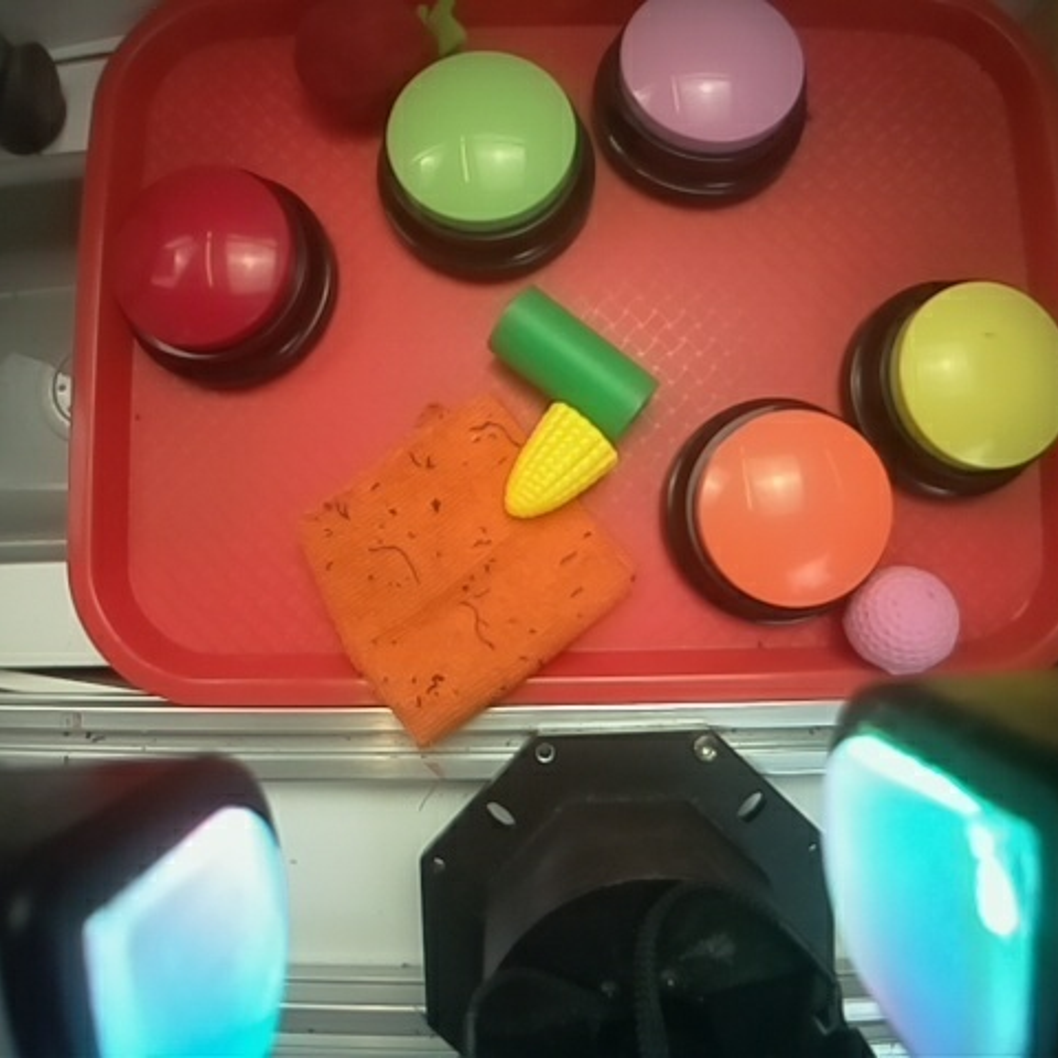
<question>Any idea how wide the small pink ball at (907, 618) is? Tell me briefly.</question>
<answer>It measures about 0.040 metres.</answer>
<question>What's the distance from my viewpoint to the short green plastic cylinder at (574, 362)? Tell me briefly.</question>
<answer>About 0.264 metres from the camera.</answer>
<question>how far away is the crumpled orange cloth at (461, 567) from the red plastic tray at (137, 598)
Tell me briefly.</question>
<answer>It's about 0.132 metres.</answer>
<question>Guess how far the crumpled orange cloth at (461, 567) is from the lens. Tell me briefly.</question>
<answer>0.270 metres, roughly.</answer>
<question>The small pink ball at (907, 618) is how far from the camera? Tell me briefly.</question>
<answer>The small pink ball at (907, 618) sits about 0.255 metres away.</answer>
